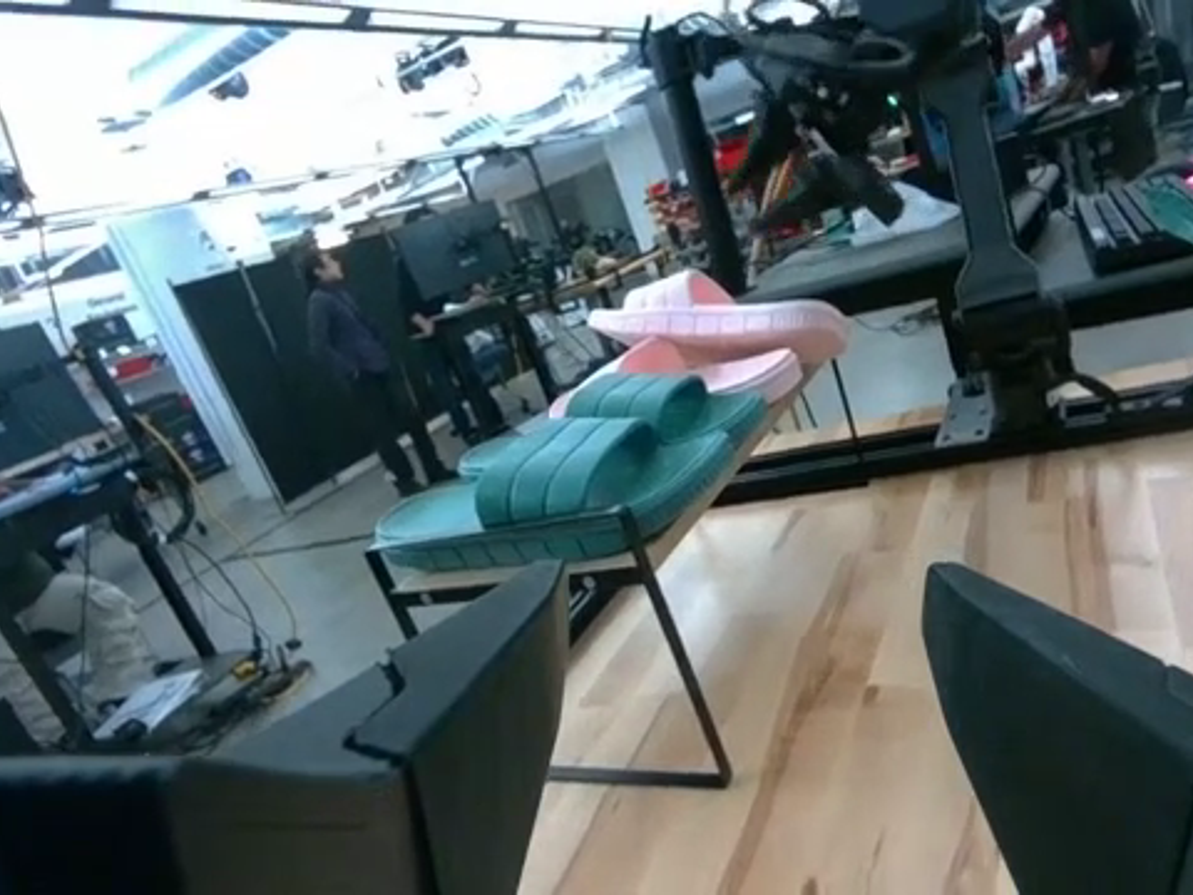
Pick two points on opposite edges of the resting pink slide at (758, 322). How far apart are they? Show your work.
True size ≈ 20.1 cm
Opposite edges: (625, 302), (846, 336)
Size in the image = √((846 - 625)² + (336 - 302)²) = 224 px
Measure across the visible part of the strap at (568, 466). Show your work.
True size ≈ 10.7 cm
Opposite edges: (476, 484), (652, 450)
Size in the image = √((652 - 476)² + (484 - 450)²) = 179 px
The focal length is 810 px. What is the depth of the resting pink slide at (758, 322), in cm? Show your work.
Depth = focal length × true size / size in the image = 810 × 20.1 / 224 = 72.7 cm
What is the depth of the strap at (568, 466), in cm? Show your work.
Depth = focal length × true size / size in the image = 810 × 10.7 / 179 = 48.4 cm
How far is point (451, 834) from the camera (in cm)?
6.5
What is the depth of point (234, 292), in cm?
468.8
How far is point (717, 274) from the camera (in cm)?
124.3
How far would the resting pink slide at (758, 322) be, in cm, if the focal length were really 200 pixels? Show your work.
Depth = focal length × true size / size in the image = 200 × 20.1 / 224 = 17.9 cm
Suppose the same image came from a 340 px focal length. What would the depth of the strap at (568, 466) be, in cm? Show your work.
Depth = focal length × true size / size in the image = 340 × 10.7 / 179 = 20.3 cm
